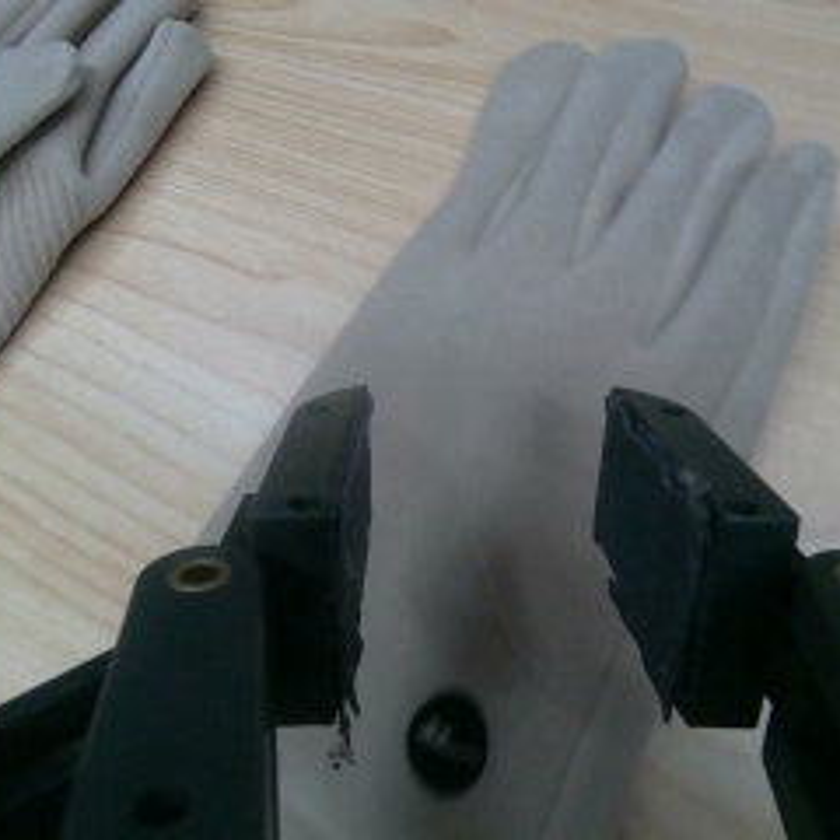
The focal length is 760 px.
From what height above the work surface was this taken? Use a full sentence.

The camera is 141 mm above the work surface.

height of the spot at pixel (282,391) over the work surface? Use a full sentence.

Measured up from the work surface, the spot at pixel (282,391) is at 0 mm.

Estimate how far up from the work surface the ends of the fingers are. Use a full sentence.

The tool tip's height over the work surface is 38 mm.

